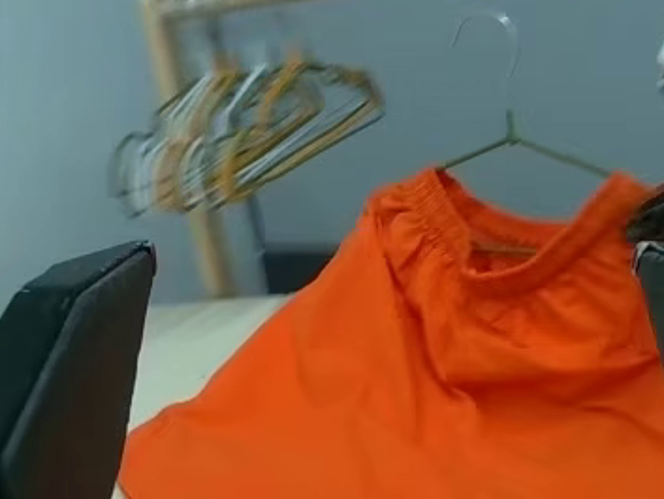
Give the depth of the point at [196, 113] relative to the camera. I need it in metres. 0.670 metres
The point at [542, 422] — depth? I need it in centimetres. 44.2 centimetres
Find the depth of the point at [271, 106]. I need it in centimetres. 68.8 centimetres
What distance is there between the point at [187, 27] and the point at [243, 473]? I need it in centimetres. 44.6 centimetres
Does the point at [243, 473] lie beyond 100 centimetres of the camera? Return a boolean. False
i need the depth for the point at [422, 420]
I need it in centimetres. 45.6 centimetres
